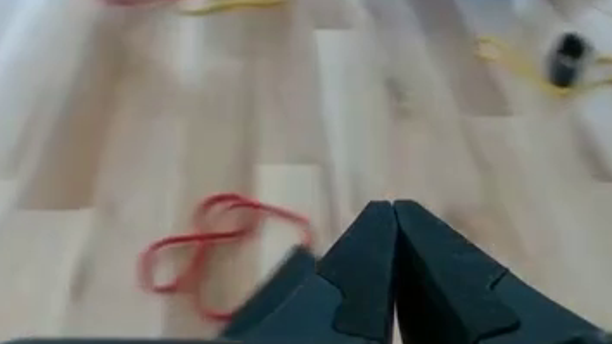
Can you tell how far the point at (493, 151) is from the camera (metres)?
0.351 m
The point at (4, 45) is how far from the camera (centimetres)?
39.5 cm
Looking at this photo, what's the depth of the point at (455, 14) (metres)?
0.464 m
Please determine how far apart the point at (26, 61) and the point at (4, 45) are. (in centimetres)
2.5 cm
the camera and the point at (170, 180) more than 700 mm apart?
No
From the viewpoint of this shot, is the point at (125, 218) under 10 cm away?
No
